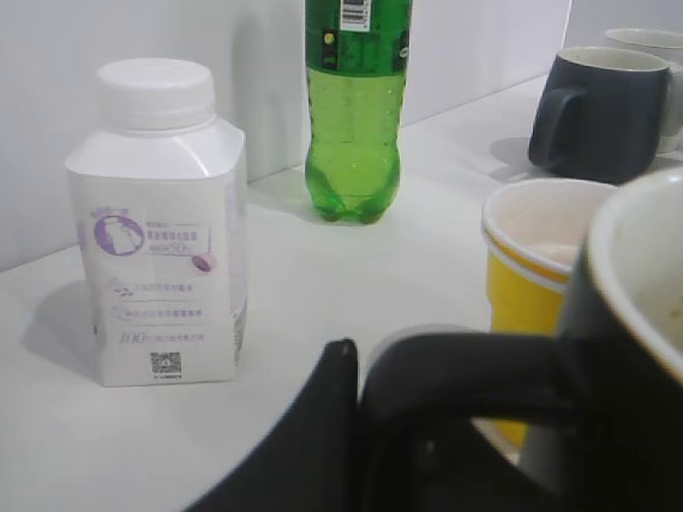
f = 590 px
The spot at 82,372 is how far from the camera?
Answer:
Approx. 24.9 cm.
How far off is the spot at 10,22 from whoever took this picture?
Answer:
Approx. 28.1 cm.
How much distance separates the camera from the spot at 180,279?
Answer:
Approx. 21.9 cm.
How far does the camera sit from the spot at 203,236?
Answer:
Approx. 21.2 cm.
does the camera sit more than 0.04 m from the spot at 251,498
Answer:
Yes.
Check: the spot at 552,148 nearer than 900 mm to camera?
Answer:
Yes.
